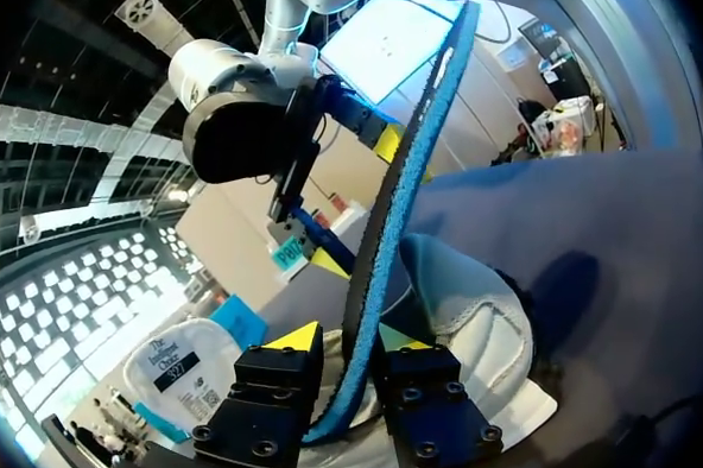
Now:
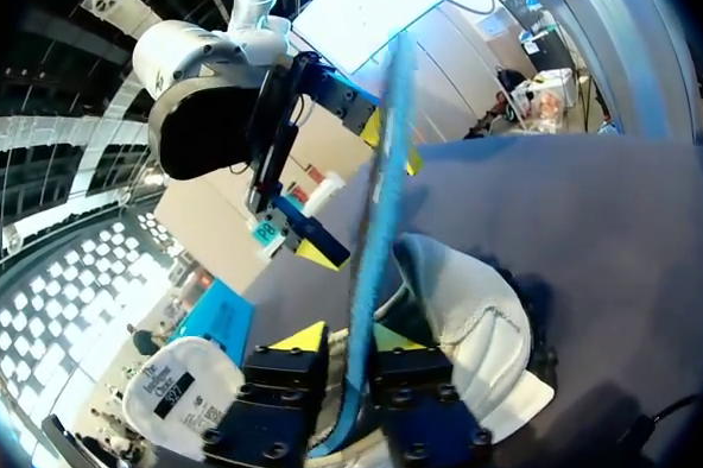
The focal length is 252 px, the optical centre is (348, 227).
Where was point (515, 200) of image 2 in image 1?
[527, 220]
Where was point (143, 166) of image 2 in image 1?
[167, 181]
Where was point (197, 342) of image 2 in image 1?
[208, 324]
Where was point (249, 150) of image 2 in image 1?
[274, 162]
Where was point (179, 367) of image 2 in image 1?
[187, 346]
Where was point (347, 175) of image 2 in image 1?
[368, 203]
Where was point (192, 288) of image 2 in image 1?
[208, 305]
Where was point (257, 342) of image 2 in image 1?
hidden
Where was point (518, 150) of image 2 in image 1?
[533, 172]
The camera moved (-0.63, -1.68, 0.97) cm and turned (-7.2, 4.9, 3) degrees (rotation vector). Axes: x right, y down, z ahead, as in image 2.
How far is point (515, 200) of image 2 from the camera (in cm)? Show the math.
Match in image 1: (527, 220)
Lens distortion: too large to triangulate
Depth by eye ≈ 22.4 cm
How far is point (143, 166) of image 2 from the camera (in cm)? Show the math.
Match in image 1: (167, 181)
Lens distortion: too large to triangulate
Depth by eye ≈ 431.9 cm
